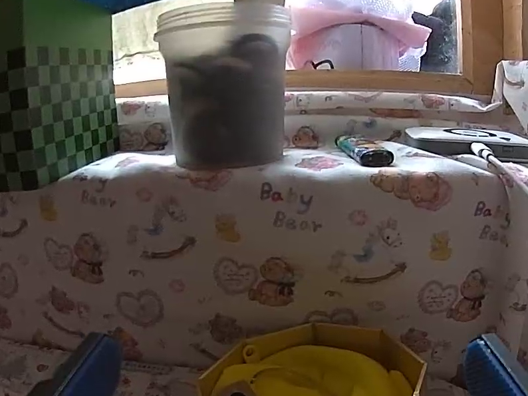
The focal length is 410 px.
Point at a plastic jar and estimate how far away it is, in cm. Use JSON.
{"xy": [224, 52], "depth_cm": 22.8}
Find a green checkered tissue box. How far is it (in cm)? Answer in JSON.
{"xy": [2, 94], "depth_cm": 19.9}
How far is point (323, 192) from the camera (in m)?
0.230
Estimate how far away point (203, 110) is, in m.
0.242
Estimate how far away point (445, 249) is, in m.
0.237
